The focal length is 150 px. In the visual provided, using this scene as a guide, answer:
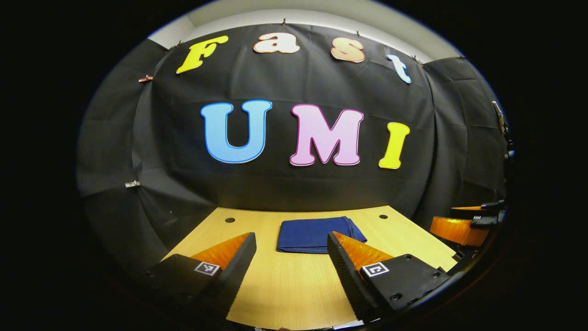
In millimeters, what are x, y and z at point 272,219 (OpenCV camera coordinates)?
(-105, 290, 694)

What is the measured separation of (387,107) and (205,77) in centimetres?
92.4

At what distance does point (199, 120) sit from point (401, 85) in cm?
109.2

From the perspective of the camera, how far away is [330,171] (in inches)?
26.66

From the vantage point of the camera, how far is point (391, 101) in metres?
0.565

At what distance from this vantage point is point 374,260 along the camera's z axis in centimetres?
7.2

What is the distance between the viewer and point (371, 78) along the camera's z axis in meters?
0.529

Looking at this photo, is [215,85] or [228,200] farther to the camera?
[228,200]

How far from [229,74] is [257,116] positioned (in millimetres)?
284

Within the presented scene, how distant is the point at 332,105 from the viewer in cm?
56.8

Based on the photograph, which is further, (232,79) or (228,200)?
(228,200)

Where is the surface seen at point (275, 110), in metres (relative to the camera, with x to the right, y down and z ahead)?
(-0.074, -0.278, 0.571)

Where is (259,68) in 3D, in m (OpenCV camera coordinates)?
(-0.150, -0.497, 0.494)

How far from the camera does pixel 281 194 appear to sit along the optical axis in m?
0.699

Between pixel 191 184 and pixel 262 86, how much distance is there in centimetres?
66.3

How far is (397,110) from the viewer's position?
0.580 m

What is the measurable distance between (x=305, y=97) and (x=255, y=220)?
0.688 meters

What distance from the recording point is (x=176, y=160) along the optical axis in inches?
23.67

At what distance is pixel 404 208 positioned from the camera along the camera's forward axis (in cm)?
74.8

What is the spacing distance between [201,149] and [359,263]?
0.731 m
